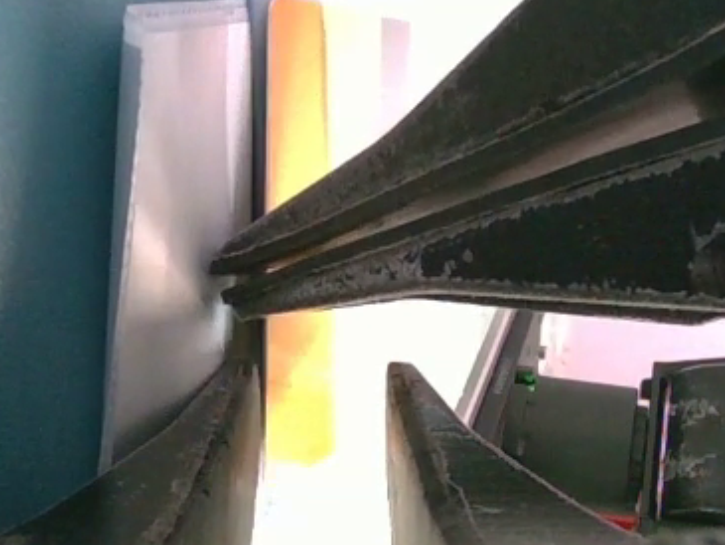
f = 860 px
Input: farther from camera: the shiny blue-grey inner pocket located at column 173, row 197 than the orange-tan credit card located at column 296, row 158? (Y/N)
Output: N
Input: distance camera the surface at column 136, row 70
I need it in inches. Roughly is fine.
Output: roughly 4 in
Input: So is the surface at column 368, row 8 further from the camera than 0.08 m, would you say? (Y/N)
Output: Y
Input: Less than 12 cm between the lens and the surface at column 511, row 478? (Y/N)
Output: Y
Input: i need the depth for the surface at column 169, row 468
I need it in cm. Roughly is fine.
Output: roughly 10 cm
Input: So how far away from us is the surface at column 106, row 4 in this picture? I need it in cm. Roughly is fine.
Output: roughly 10 cm
